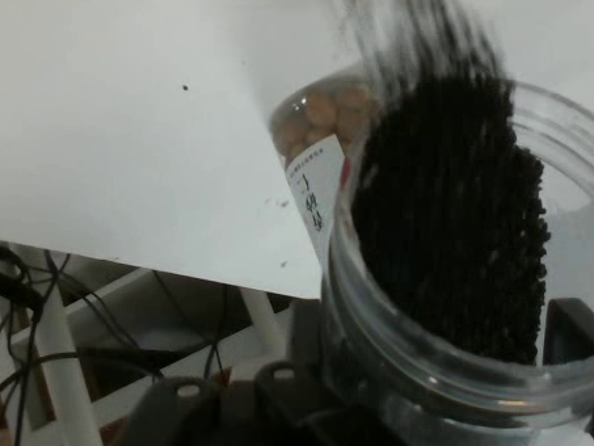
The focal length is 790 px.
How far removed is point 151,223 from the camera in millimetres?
491

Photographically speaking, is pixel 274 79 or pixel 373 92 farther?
pixel 373 92

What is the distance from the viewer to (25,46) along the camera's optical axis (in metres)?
0.31

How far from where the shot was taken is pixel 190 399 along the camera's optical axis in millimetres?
134

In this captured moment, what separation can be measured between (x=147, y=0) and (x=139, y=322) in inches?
52.74

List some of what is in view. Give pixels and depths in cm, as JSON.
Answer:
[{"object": "held jar", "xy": [317, 148], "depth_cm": 40.0}]

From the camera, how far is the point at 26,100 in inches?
13.33

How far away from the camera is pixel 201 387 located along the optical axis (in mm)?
139

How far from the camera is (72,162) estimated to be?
0.39 m

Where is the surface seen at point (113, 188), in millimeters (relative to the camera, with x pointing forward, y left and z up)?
(433, 99, 19)

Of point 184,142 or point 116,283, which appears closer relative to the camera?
point 184,142

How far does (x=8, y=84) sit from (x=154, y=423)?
0.24m

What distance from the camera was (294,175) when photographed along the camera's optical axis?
1.354 feet

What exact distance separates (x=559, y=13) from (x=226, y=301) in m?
1.04

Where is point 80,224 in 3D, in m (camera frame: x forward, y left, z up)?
(0.458, 0.123, -0.001)

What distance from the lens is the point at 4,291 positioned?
2.609 ft

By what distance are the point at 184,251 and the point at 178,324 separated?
1041 millimetres

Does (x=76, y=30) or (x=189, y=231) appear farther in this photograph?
(x=189, y=231)
